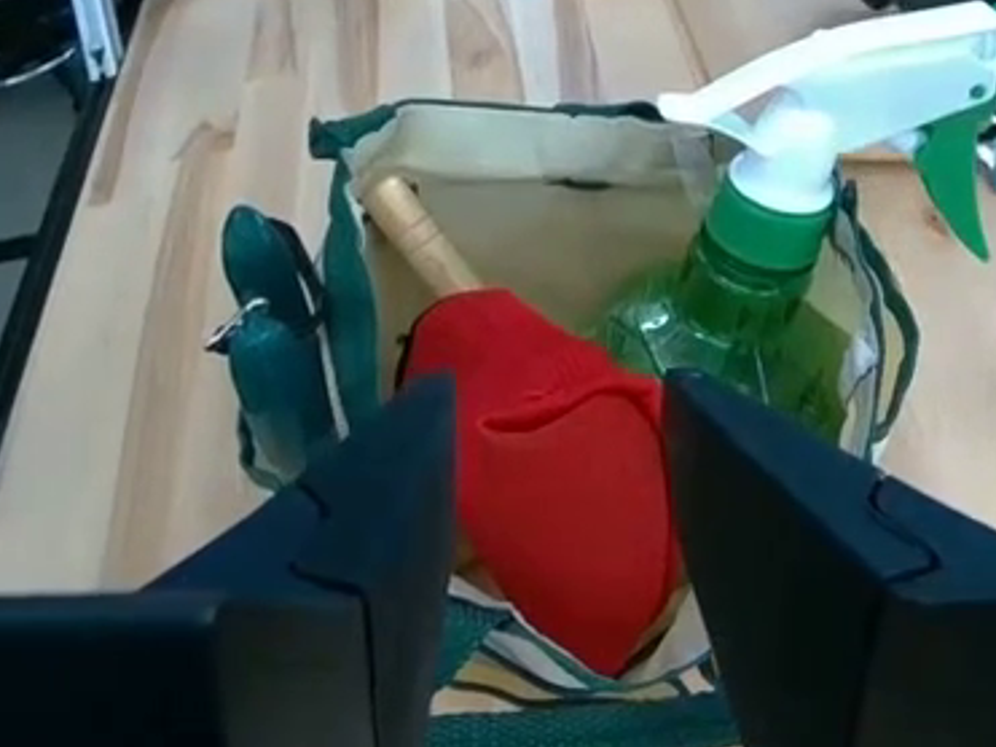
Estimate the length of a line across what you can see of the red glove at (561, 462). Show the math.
Real size ≈ 8.8 cm
Endpoints: (493, 288), (638, 655)
Size in the image = √((638 − 493)² + (655 − 288)²) = 395 px
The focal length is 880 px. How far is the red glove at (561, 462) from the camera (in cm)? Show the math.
Depth = focal length × real size ÷ size in the image = 880 × 8.8 ÷ 395 = 19.6 cm
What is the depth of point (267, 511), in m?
0.069
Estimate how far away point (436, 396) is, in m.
0.096
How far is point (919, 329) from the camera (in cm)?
35.4
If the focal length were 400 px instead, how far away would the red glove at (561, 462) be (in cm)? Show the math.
Depth = focal length × real size ÷ size in the image = 400 × 8.8 ÷ 395 = 8.9 cm
